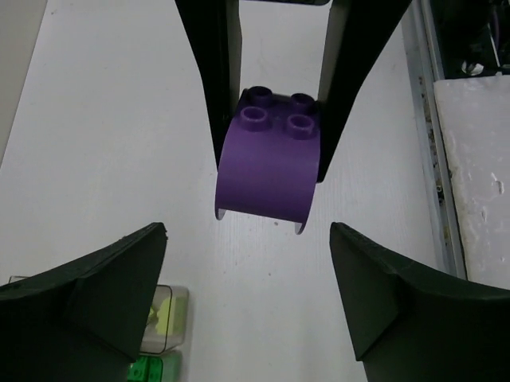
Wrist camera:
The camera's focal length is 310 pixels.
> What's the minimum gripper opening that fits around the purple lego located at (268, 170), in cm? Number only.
3.2
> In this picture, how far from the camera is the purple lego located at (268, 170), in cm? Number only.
10.3
